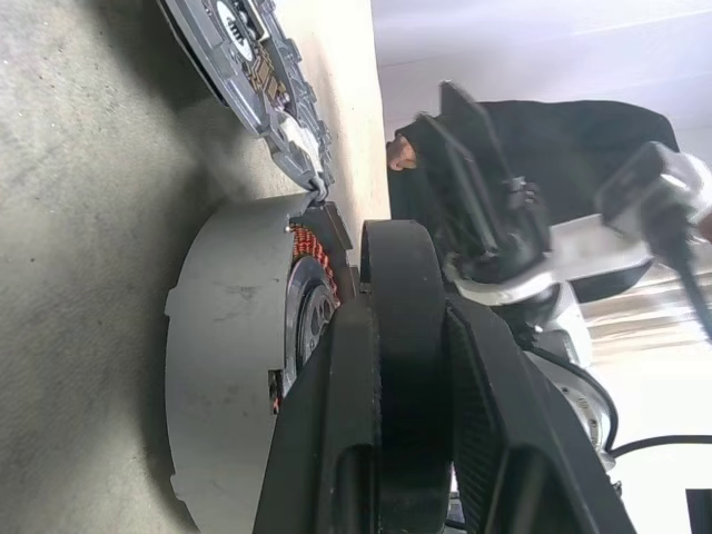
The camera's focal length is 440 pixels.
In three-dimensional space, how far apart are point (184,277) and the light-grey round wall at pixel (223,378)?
approx. 1.0 inches
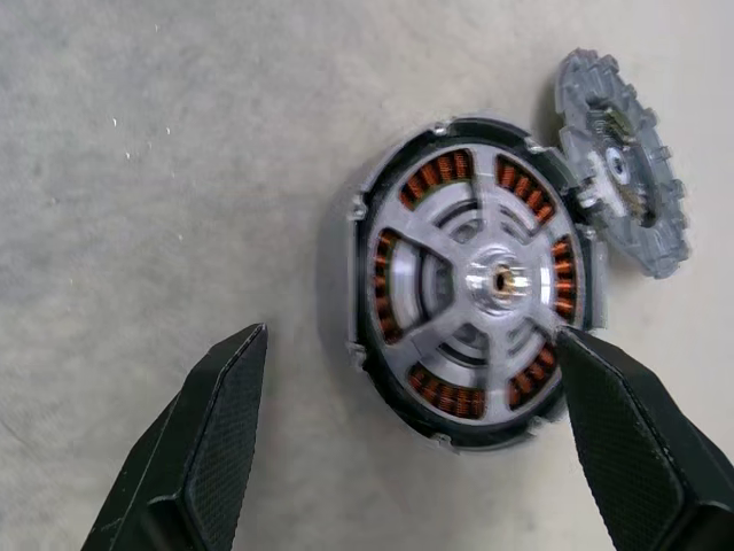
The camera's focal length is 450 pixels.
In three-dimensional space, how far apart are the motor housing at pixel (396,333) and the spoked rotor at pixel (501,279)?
approx. 1.3 inches
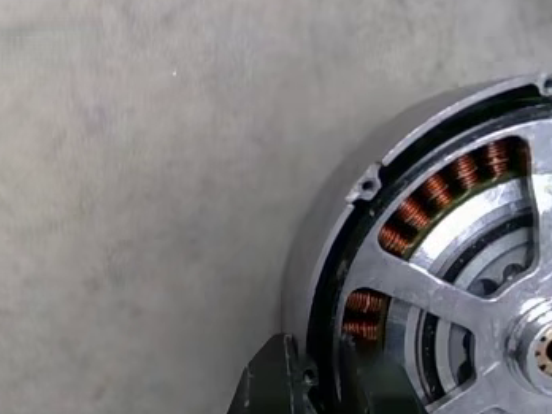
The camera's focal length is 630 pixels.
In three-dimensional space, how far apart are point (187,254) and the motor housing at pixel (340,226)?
approx. 1.2 inches
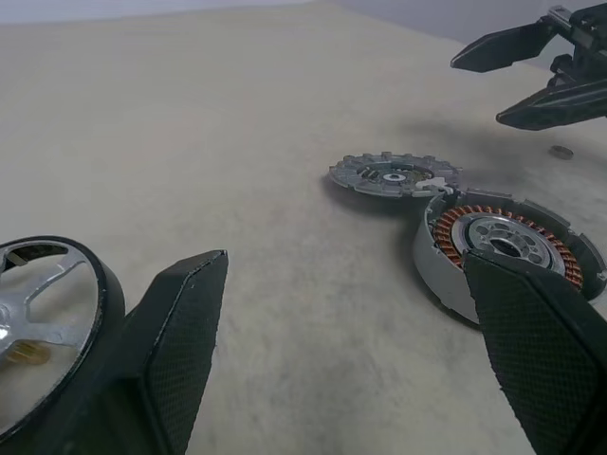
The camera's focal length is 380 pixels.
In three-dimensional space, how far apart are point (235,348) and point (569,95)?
approx. 8.4 inches
